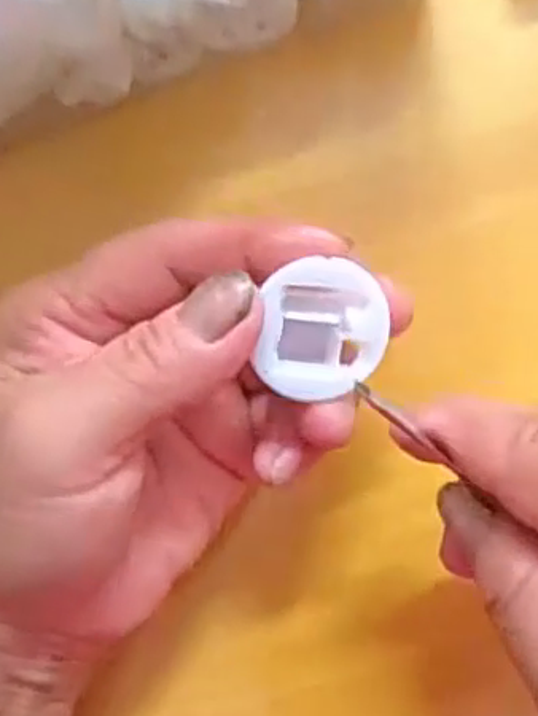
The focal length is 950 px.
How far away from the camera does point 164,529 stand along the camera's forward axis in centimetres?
24.2

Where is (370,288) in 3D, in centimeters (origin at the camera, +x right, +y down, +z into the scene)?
(2.3, -1.6, 21.7)

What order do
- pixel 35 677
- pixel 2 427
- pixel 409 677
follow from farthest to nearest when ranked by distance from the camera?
pixel 409 677 → pixel 35 677 → pixel 2 427

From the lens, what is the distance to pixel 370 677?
28.0 cm

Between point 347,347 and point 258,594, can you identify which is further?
point 258,594

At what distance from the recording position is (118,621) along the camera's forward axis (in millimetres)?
239

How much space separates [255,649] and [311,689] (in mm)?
21

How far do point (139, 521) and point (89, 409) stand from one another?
1.87 inches

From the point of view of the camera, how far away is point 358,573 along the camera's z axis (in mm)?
280

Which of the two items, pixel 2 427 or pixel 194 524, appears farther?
pixel 194 524

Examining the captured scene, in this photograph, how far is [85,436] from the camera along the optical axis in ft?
0.67

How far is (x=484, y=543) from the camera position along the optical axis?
201 millimetres

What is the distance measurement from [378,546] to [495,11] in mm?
168

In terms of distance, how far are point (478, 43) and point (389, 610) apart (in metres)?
0.17

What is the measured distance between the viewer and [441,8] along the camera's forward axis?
29.3 cm

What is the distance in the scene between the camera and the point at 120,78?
0.28m

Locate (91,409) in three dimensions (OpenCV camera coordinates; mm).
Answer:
(-37, 11, 202)

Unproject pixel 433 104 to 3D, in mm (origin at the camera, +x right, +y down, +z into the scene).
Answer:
(51, -79, 294)

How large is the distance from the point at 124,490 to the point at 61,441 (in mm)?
20

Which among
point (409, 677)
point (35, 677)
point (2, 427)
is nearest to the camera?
point (2, 427)

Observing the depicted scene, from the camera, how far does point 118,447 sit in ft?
0.68

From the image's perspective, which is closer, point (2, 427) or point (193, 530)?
point (2, 427)
